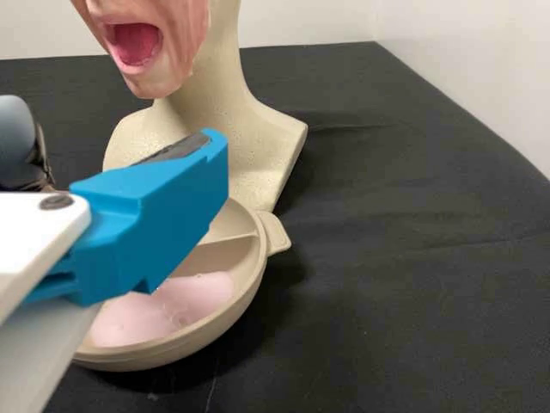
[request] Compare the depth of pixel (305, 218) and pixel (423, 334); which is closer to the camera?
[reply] Pixel (423, 334).
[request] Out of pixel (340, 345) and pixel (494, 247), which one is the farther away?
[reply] Pixel (494, 247).
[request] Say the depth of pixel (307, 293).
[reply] Approx. 0.291 meters.
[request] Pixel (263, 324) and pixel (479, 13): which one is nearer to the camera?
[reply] Pixel (263, 324).
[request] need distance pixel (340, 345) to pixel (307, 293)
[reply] Approx. 0.049 meters.
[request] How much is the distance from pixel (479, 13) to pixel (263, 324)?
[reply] Approx. 0.512 meters.
